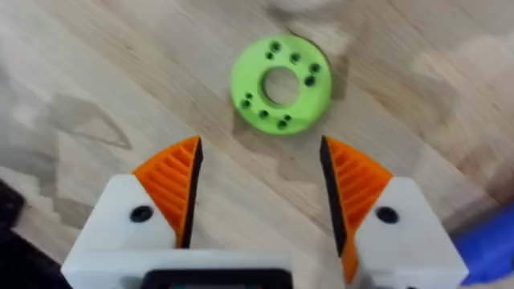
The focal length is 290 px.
[request] How wide is the lime green round disc at x=286, y=51, so I know how far to open the claw in m?
[reply] 0.09 meters
[request] Looking at this photo, what's the depth of the lime green round disc at x=286, y=51 in m?
[reply] 0.25 meters
